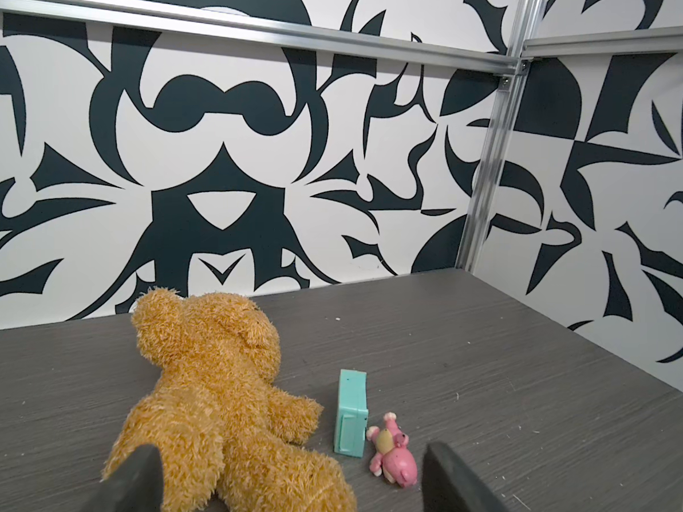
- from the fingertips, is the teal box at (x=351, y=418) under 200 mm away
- No.
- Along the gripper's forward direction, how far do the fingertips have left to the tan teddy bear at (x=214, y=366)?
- 220 mm.
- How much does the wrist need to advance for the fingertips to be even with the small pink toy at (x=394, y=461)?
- 181 mm.
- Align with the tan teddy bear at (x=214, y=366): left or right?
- Left.
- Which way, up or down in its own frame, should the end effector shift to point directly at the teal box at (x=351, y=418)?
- Down.
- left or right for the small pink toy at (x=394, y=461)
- Right.
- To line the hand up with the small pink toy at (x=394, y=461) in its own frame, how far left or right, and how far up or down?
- 105 mm to the right, 249 mm down.
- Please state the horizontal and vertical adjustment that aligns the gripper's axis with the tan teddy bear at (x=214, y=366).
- 66 mm to the left, 172 mm down.
